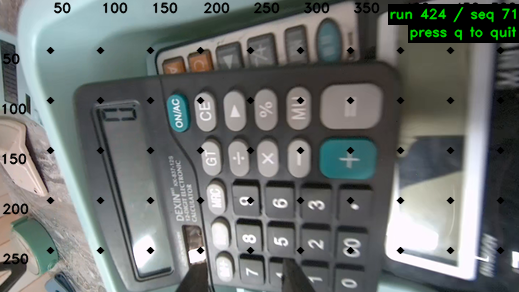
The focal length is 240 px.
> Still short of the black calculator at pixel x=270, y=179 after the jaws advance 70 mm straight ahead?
no
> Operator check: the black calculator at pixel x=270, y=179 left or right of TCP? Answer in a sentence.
Aligning the TCP with the black calculator at pixel x=270, y=179 requires a shift to the right.
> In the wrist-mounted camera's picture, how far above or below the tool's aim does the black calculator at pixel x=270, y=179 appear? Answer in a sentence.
Aligning the fingers with the black calculator at pixel x=270, y=179, as seen in the wrist camera, takes a vertical move of 18 mm up.
